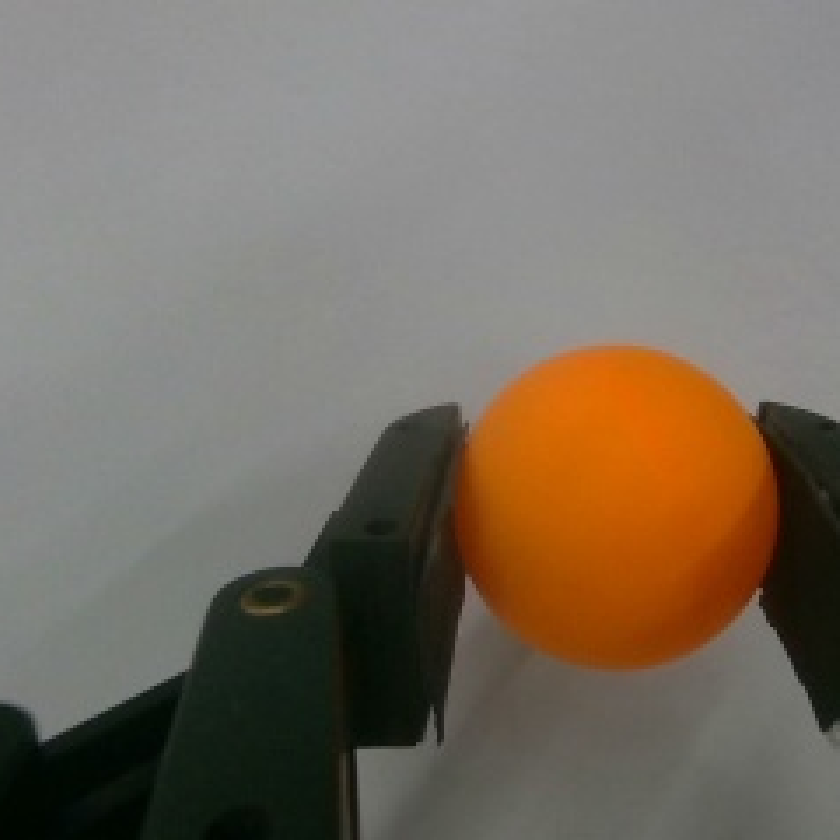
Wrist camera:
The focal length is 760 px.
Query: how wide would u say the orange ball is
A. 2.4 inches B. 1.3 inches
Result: B.
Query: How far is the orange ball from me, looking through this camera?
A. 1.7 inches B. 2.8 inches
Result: B.
